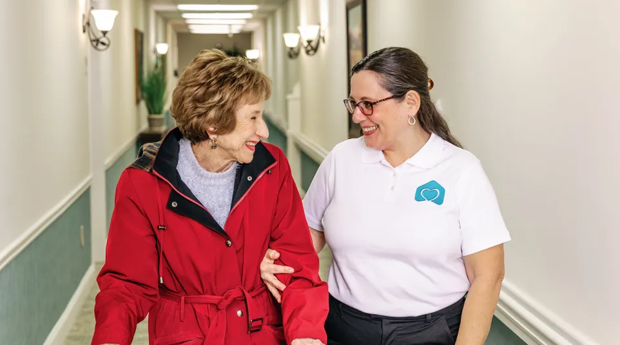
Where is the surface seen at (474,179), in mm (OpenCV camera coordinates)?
(484, 22, 2055)

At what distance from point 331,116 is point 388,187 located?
5021 millimetres

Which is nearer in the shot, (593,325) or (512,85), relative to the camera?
(593,325)

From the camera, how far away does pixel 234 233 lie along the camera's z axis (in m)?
1.86

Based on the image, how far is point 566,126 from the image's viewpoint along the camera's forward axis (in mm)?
2260

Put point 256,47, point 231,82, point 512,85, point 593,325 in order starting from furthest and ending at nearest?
1. point 256,47
2. point 512,85
3. point 593,325
4. point 231,82

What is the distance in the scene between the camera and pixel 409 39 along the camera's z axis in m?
4.31

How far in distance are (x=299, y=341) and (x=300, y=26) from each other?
767 centimetres

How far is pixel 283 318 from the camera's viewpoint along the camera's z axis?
189 cm

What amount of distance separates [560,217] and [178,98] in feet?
4.33

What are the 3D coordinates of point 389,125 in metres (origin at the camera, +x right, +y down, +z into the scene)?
(0.24, -0.15, 2.15)

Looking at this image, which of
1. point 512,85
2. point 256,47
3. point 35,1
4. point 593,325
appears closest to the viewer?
point 593,325

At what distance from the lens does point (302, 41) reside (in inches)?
349

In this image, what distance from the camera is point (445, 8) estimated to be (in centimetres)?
362

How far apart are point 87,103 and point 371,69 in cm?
400

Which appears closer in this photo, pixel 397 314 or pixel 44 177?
pixel 397 314

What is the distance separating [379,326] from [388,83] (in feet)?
2.38

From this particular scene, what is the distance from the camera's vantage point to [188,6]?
43.8 ft

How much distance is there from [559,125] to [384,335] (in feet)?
2.99

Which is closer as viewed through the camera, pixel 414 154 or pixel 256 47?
pixel 414 154

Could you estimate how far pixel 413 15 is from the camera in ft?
13.9

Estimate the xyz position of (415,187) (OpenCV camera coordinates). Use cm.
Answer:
(32, 5, 209)

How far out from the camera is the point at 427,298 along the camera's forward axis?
6.75ft
